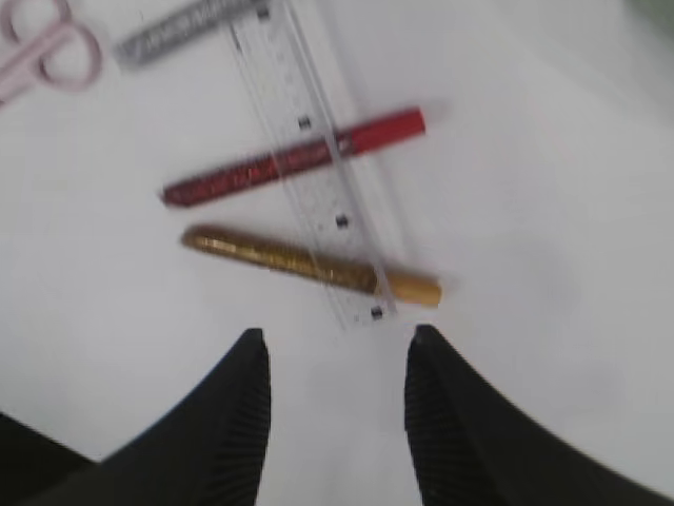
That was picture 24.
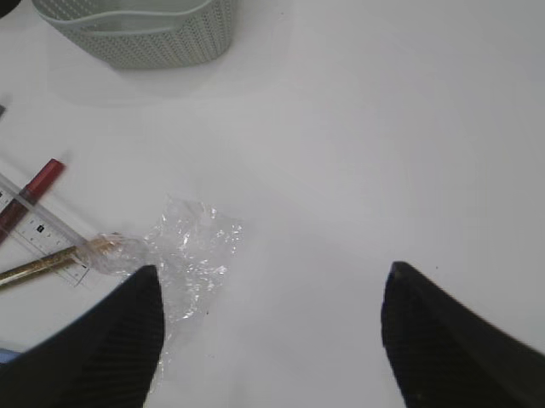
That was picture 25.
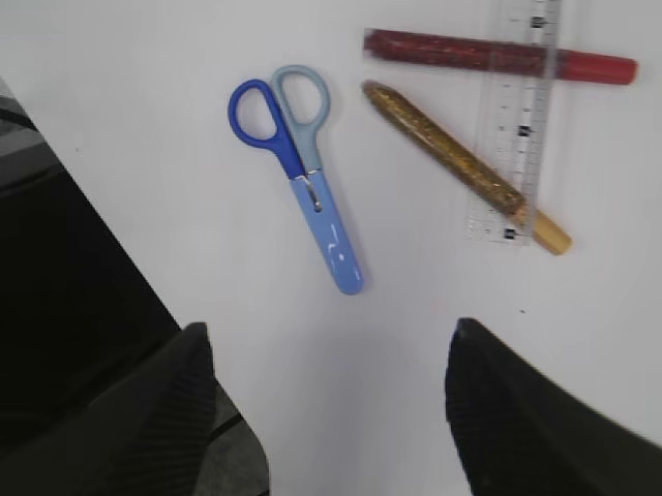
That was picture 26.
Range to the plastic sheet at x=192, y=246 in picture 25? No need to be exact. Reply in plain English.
Seen from the camera, the plastic sheet at x=192, y=246 in picture 25 lies at a depth of 14 inches.
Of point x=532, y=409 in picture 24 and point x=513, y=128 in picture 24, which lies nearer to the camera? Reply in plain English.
Between point x=532, y=409 in picture 24 and point x=513, y=128 in picture 24, the one closer to the camera is point x=513, y=128 in picture 24.
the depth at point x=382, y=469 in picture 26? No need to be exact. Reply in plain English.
The camera sees point x=382, y=469 in picture 26 at a depth of 12 inches.
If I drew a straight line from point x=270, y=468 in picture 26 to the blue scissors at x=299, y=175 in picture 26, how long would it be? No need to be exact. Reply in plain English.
The distance from point x=270, y=468 in picture 26 to the blue scissors at x=299, y=175 in picture 26 is 7 inches.
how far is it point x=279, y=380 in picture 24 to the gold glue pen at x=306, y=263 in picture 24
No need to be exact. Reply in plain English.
The distance separating point x=279, y=380 in picture 24 and the gold glue pen at x=306, y=263 in picture 24 is roughly 3 inches.
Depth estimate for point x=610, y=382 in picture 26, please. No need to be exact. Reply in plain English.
In camera coordinates, point x=610, y=382 in picture 26 has a depth of 11 inches.
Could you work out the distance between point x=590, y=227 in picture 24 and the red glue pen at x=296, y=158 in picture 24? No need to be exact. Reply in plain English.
A string stretched from point x=590, y=227 in picture 24 to the red glue pen at x=296, y=158 in picture 24 would measure 6 inches.
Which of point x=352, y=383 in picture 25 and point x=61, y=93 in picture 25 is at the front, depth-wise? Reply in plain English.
Between point x=352, y=383 in picture 25 and point x=61, y=93 in picture 25, the one more in the foreground is point x=352, y=383 in picture 25.
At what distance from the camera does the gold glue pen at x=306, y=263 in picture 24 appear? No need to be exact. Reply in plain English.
The photo places the gold glue pen at x=306, y=263 in picture 24 at a depth of 10 inches.
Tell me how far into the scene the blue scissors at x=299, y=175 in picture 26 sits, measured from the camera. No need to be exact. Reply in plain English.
The blue scissors at x=299, y=175 in picture 26 lies at roughly 10 inches from the camera.
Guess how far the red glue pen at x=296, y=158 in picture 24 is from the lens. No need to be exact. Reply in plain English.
From where the picture was taken, the red glue pen at x=296, y=158 in picture 24 is about 9 inches away.
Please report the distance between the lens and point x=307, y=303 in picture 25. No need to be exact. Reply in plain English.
Along the camera's viewing axis, point x=307, y=303 in picture 25 is 13 inches out.
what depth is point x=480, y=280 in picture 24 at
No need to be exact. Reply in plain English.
Point x=480, y=280 in picture 24 lies at roughly 10 inches from the camera.
